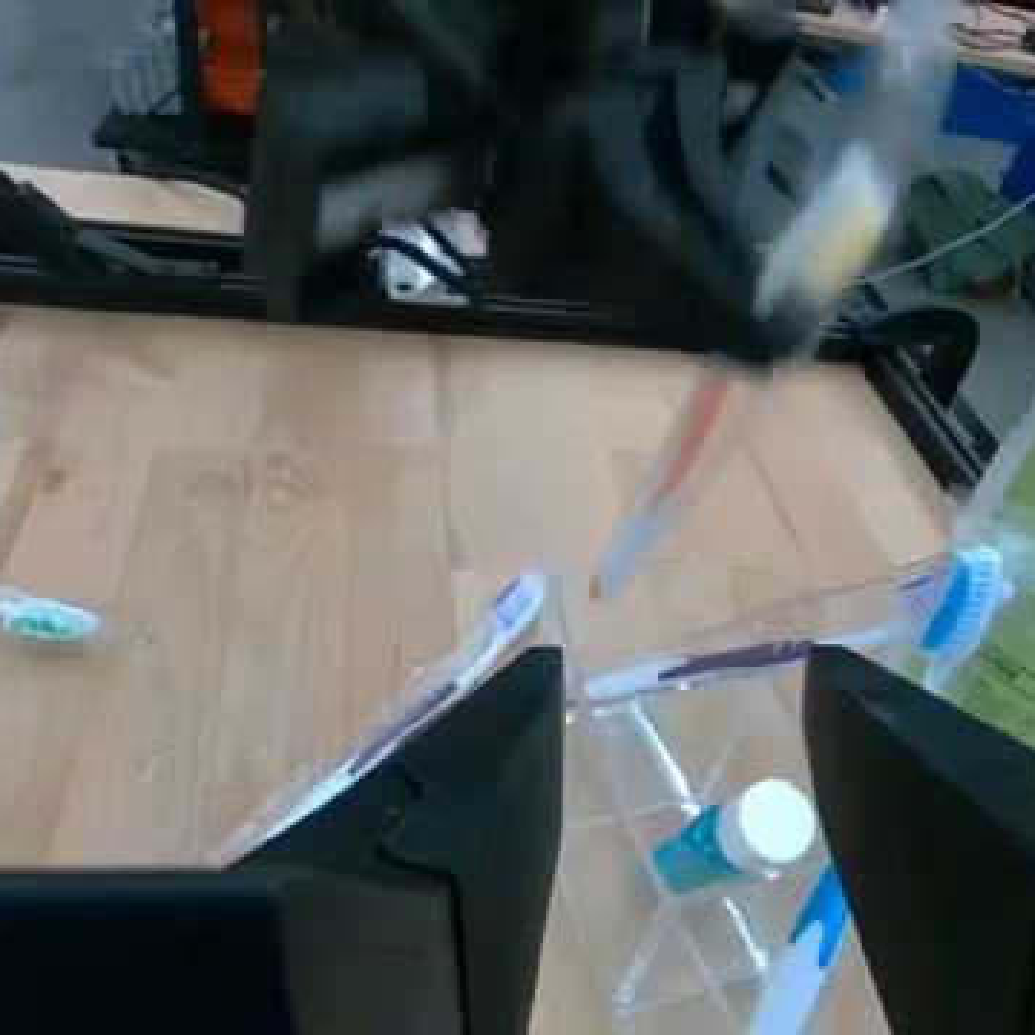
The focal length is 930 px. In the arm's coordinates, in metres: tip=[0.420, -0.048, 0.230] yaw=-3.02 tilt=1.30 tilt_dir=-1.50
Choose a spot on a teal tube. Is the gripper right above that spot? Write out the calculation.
Teal tube: at (711, 843)
Going straight down, the gripper lands: below the picture
Offset right in the picture ≈ 0.056 m
Offset up in the picture ≈ 0.102 m
Picture right, in the arm's axes = (cos(yaw), sin(yaw)) = (cos(-3.02), sin(-3.02)) = (-0.993, -0.121)
Picture up, in the arm's axes = (-sin(yaw), cos(yaw)) = (0.121, -0.993)
Move = offset right × picture right + offset up × picture up = 0.056 × (-0.993, -0.121) + 0.102 × (0.121, -0.993) = (-0.043, -0.108) m
New position = tip + move = (0.420, -0.048) + (-0.043, -0.108) = (0.377, -0.156) m
Length of the move = √((-0.043)² + (-0.108)²) = 0.116 m
Lined up (within 0.02 m)? 0.116 ≥ 0.02, so no
